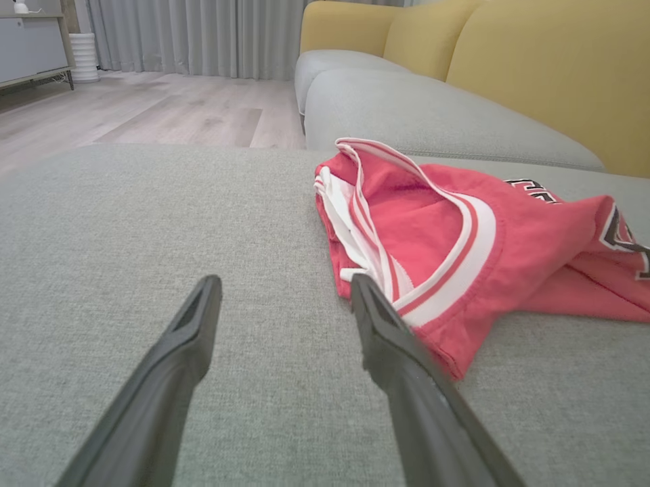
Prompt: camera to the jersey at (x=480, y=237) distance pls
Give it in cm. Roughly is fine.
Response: Depth: 19 cm.

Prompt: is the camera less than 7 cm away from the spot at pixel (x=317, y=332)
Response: Nope.

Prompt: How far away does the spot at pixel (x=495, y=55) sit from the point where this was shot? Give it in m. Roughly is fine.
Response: Looks like 1.24 m.

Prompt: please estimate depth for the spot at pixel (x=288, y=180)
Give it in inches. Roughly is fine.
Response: Estimated at 13 in.

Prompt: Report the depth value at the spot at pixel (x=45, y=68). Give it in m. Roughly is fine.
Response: Maybe 1.97 m.

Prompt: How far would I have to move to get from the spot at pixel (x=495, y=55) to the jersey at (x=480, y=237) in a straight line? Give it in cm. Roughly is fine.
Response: 133 cm or so.

